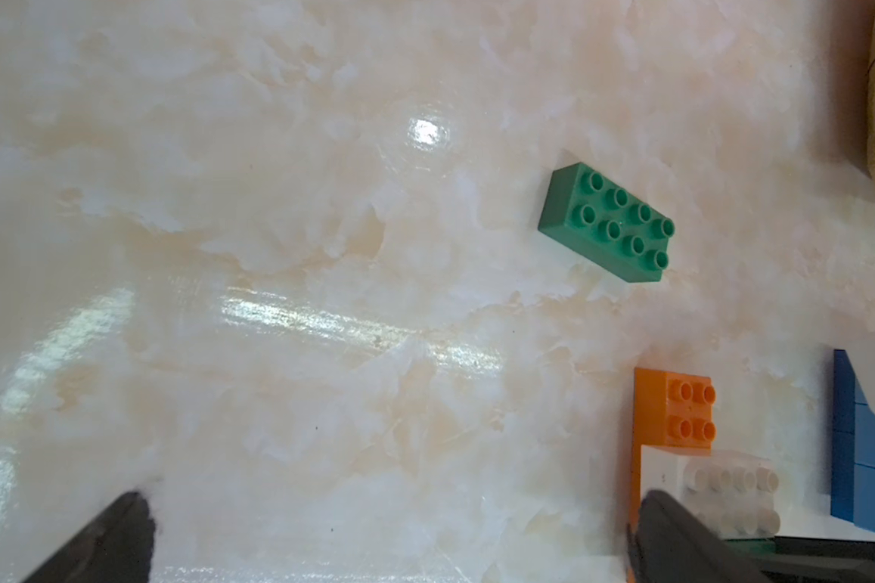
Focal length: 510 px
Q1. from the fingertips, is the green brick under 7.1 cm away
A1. no

